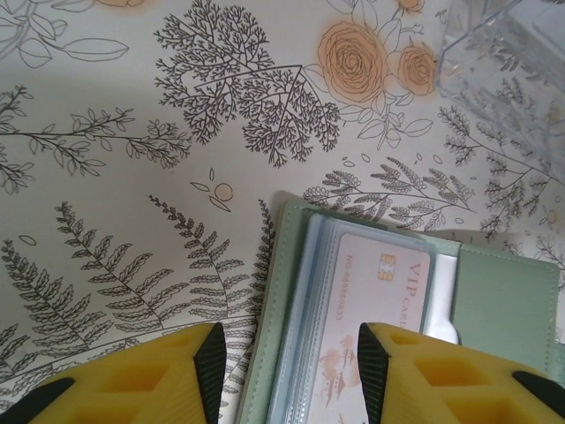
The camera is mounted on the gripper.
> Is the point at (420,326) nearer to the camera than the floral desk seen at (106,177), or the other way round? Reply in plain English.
Weighing the floral desk seen at (106,177) against the point at (420,326) for camera distance, the nearer is the floral desk seen at (106,177).
